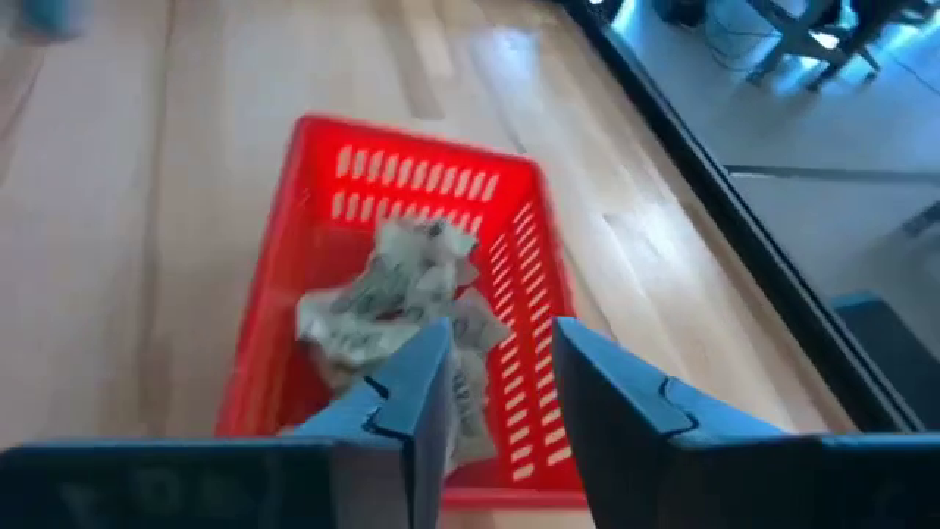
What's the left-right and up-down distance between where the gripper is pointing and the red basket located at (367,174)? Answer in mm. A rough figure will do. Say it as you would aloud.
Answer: left: fifty-seven millimetres; up: sixteen millimetres
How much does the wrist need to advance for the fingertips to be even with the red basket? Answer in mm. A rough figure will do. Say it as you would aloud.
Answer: one hundred twenty-six millimetres
